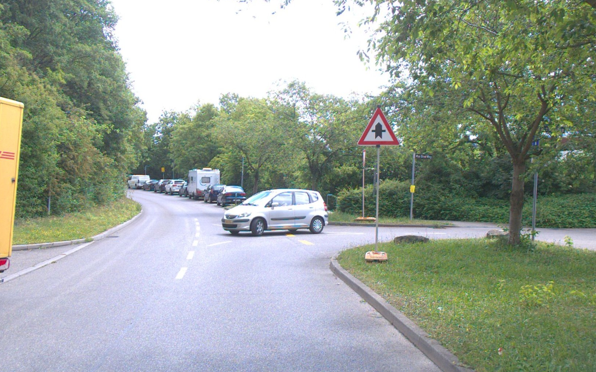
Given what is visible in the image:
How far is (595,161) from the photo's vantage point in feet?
34.7

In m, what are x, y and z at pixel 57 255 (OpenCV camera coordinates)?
(-5.31, 1.46, 12.92)

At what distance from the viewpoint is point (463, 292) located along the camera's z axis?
8157 millimetres

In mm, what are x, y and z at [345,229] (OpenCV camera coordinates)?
(1828, 1592, 22765)

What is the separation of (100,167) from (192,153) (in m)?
53.5

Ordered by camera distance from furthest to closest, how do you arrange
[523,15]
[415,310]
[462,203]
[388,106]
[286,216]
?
[462,203] → [286,216] → [388,106] → [415,310] → [523,15]

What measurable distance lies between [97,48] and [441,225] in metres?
15.5

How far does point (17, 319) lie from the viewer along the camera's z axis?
6.96 m

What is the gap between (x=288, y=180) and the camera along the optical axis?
44.1 m

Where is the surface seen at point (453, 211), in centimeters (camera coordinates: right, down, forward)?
(721, 114, 2738)

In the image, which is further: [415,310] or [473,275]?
[473,275]

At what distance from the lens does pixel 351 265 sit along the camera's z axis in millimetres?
10750

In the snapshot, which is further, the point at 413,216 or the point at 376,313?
the point at 413,216

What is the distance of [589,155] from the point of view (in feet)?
35.1

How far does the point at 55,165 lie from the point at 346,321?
14332 millimetres

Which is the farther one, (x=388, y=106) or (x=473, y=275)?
(x=388, y=106)

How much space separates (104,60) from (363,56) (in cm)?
1964

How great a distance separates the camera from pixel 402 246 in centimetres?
1364

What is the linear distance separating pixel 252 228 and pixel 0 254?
1188cm

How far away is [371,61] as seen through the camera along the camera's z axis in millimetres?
7421

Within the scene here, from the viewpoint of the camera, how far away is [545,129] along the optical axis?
1616cm

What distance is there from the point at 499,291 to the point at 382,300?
67.9 inches

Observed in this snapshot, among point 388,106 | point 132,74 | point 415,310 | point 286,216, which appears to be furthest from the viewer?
point 132,74
